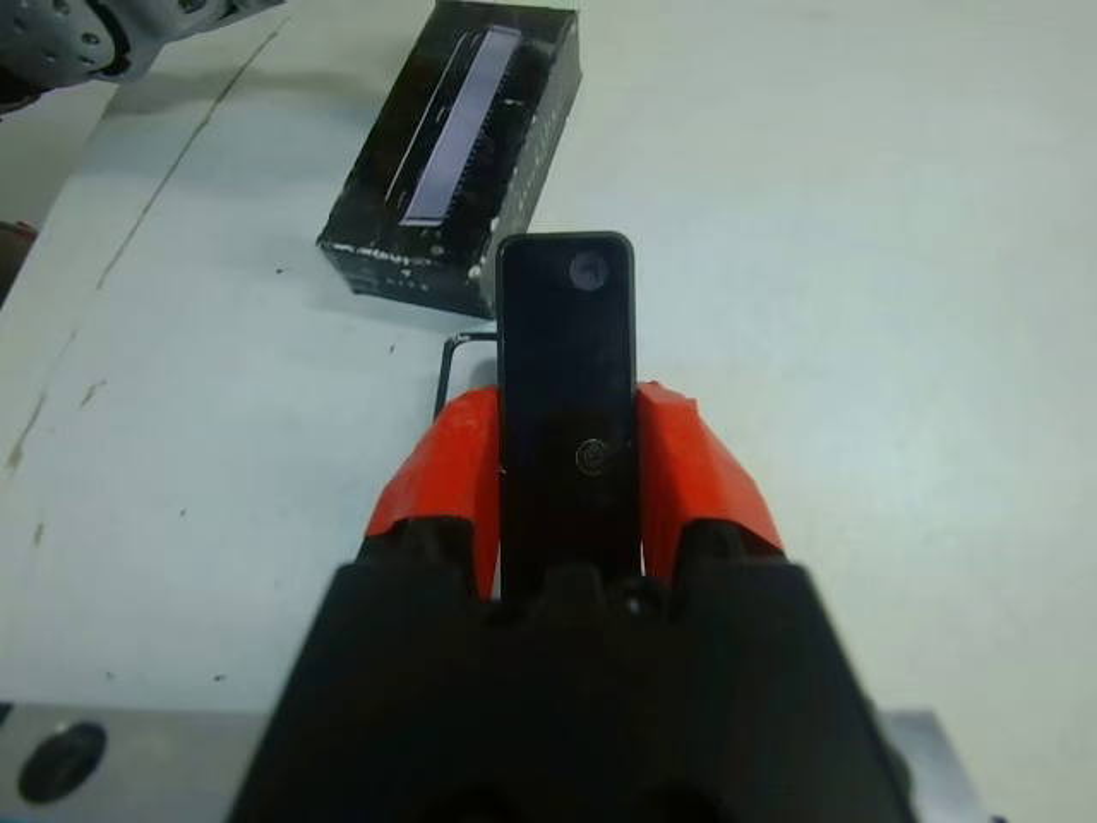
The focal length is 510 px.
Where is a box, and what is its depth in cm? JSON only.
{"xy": [448, 175], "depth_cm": 15.7}
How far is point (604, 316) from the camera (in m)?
0.108
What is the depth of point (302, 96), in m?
0.209
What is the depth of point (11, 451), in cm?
16.7
